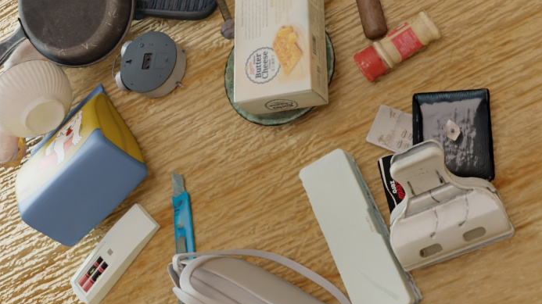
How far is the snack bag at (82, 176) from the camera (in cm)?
101.3
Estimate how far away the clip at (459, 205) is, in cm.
75.3
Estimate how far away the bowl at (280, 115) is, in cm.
94.9
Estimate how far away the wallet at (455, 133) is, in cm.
82.2
